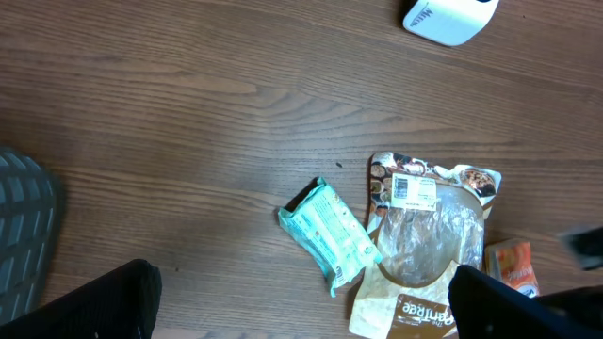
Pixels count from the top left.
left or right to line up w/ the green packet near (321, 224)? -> Right
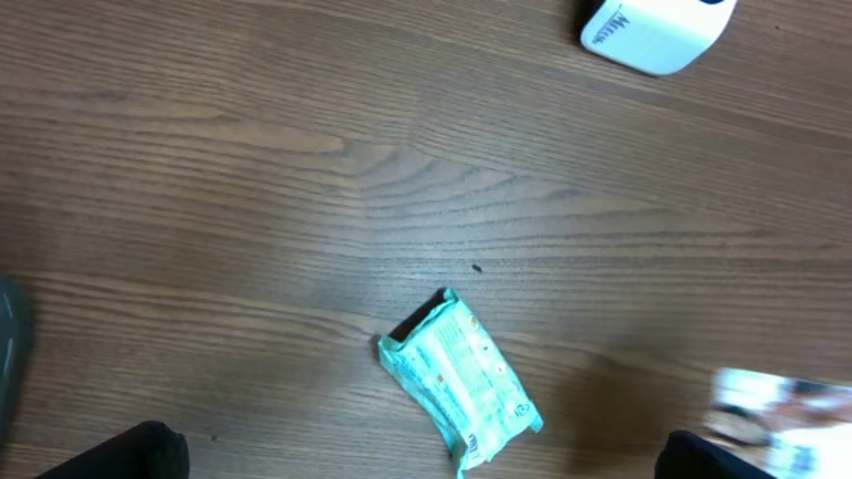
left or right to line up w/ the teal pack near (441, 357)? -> Right
